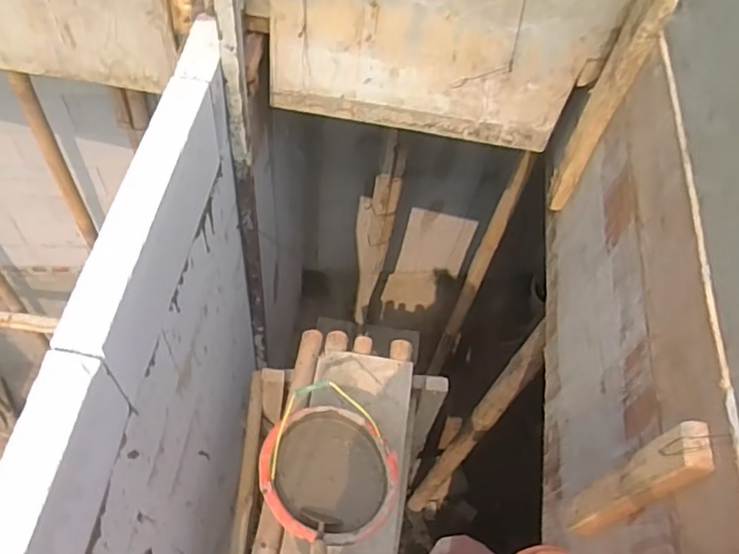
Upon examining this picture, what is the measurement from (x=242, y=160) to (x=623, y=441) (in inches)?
38.05

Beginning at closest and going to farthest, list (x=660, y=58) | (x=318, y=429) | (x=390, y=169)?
(x=660, y=58), (x=318, y=429), (x=390, y=169)

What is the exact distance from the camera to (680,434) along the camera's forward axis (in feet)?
2.25

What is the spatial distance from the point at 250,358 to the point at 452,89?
1.05m

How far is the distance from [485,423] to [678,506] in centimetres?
102.4

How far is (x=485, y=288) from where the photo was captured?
115.95 inches

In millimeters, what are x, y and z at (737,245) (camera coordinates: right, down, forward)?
(542, -35, 947)

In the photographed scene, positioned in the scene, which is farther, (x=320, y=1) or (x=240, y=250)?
(x=240, y=250)

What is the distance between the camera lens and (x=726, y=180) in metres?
1.00

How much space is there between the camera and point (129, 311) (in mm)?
850

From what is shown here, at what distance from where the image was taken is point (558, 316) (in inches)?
49.18

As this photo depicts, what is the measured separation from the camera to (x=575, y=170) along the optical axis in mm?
1268

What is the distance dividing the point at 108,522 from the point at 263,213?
122.5 centimetres

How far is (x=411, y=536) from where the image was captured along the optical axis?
8.466 feet

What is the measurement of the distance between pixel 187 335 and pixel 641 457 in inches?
33.51

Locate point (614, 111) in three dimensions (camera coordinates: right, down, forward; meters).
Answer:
(0.426, -0.282, 1.146)

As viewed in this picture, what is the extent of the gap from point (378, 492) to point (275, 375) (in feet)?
1.43

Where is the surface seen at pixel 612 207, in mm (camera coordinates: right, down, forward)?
(404, -107, 1067)

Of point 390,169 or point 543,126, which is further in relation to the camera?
point 390,169

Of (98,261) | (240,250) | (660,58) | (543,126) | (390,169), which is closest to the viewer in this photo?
(98,261)

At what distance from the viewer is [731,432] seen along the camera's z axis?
65.5 cm

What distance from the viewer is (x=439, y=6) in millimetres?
1220

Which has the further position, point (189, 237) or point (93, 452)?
point (189, 237)
